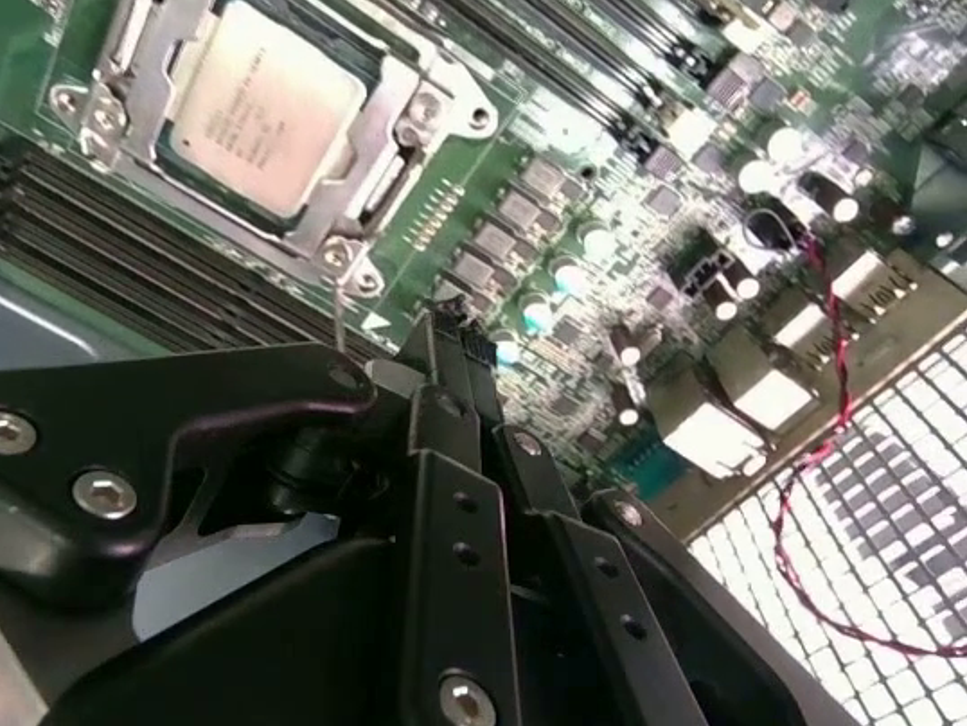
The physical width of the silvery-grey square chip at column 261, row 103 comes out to 3.9 cm.
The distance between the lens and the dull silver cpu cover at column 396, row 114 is 17.8 cm.
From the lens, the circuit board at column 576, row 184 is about 19.0 cm away.
